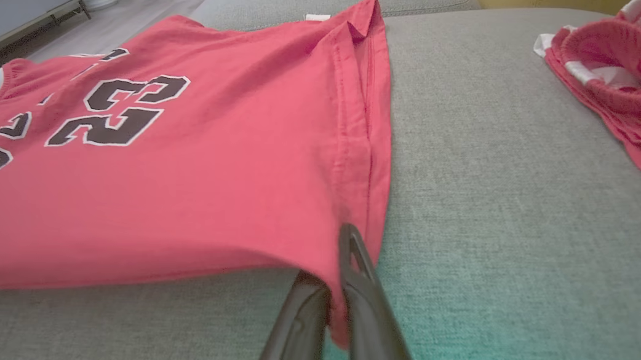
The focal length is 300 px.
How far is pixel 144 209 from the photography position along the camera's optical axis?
14.3 centimetres

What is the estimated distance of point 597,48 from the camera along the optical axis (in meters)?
0.178

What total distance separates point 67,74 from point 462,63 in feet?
1.145

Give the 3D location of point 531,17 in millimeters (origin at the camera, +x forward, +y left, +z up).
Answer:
(303, -211, 163)

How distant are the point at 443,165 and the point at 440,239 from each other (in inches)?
1.73

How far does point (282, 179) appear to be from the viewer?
14.2 cm

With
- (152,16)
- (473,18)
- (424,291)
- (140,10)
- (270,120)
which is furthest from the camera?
(140,10)

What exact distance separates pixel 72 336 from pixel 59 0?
10.155 feet

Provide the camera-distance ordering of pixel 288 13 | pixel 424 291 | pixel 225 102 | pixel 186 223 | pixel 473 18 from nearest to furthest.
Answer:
pixel 424 291 → pixel 186 223 → pixel 225 102 → pixel 473 18 → pixel 288 13

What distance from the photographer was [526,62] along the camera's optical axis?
21.8 centimetres

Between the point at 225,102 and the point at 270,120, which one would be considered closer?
the point at 270,120

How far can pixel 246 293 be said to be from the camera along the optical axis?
122 mm

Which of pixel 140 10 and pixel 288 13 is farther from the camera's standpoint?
pixel 140 10

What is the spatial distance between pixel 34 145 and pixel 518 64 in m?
0.340

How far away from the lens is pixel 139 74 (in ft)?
0.861

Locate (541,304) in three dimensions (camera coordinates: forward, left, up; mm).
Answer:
(101, -80, -45)

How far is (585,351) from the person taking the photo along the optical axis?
0.293ft

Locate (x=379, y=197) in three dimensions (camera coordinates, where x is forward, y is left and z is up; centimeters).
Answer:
(13.7, -2.7, -0.8)

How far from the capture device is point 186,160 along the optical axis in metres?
0.169

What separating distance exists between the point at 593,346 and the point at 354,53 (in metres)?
0.216

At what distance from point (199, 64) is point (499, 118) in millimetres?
228

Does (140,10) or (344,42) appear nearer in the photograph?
(344,42)

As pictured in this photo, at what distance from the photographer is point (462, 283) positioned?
11.0 cm
